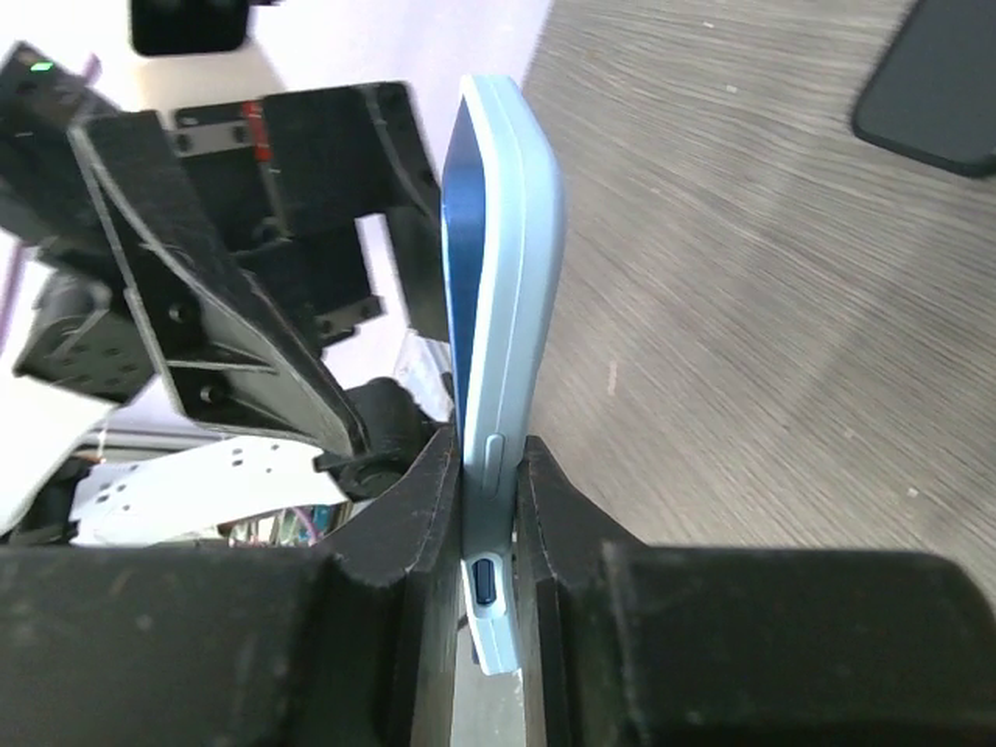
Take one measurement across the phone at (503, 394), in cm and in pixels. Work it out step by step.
Actual size: about 13.1 cm
Edge pixels: (503, 77), (503, 671)
Apparent size = 671 - 77 = 594 px
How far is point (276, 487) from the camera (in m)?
0.443
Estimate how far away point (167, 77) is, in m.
0.203
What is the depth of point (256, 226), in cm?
22.7
